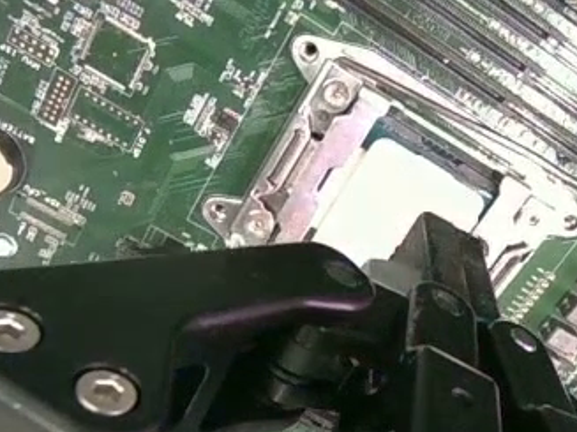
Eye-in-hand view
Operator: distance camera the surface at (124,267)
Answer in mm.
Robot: 92 mm
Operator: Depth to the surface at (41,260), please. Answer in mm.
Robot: 238 mm
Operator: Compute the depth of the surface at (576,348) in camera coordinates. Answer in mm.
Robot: 223 mm
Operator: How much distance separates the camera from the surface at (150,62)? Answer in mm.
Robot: 212 mm
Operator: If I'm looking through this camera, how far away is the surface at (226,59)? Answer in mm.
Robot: 209 mm
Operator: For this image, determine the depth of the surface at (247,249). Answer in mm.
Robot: 108 mm
